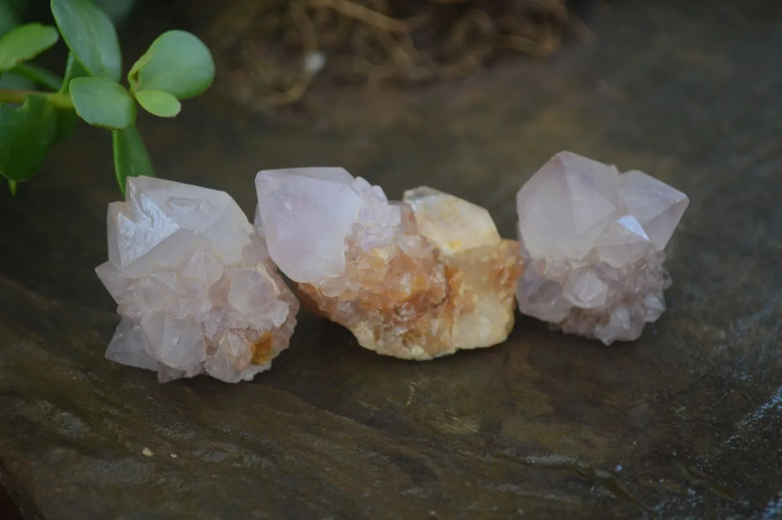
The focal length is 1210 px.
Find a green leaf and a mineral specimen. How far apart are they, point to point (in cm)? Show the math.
Green leaf: pixel (177, 66), depth ~ 24.5 cm
Mineral specimen: pixel (389, 261), depth ~ 24.5 cm
Difference across the image ~ 5.8 cm
Depth difference = 24.5 - 24.5 = 0.0 cm
Total distance = sqrt(difference across the image**2 + depth difference**2) = sqrt(5.8**2 + 0.0**2) = 5.8 cm
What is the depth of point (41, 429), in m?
0.234
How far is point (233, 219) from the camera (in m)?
0.243
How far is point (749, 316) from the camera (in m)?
0.259
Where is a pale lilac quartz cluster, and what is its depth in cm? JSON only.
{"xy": [192, 284], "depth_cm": 23.8}
